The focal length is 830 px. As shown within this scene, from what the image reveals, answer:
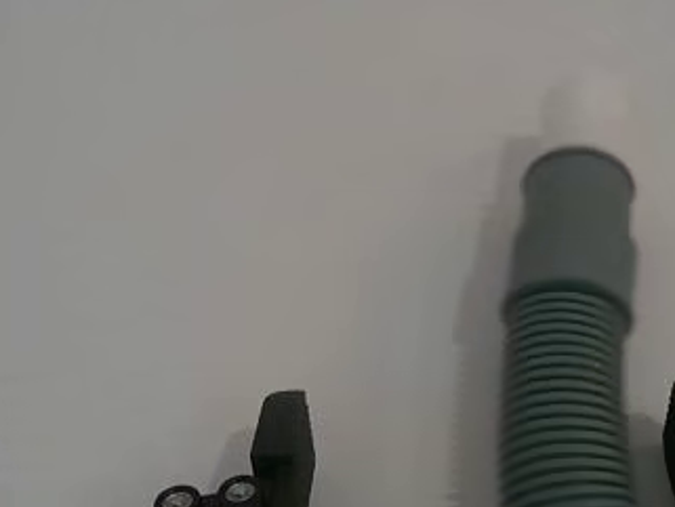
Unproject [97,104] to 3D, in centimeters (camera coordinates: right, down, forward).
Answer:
(-5.8, -3.6, 21.7)

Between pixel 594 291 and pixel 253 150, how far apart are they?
0.09 meters

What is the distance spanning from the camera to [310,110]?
0.671 feet

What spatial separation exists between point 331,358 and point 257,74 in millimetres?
84

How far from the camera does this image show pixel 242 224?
187 millimetres

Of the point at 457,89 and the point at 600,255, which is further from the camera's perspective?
the point at 457,89

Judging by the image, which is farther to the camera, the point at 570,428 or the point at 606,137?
the point at 606,137

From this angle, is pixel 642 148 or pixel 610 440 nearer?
pixel 610 440

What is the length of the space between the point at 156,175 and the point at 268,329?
51 millimetres

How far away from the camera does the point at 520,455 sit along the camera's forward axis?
0.413ft

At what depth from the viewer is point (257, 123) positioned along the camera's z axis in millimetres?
205

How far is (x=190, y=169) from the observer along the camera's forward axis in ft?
0.65

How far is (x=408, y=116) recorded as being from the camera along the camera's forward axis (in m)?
0.20

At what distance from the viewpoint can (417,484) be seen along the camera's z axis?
147 mm

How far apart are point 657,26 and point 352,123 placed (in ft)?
0.27

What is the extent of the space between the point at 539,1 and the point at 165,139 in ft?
0.34

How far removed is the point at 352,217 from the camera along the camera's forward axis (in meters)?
0.18

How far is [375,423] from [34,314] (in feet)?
0.25

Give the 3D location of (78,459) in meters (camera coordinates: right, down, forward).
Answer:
(-0.047, 0.038, 0.159)

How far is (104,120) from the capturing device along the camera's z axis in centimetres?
21.3

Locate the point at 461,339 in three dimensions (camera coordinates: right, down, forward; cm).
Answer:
(2.5, 1.7, 16.4)
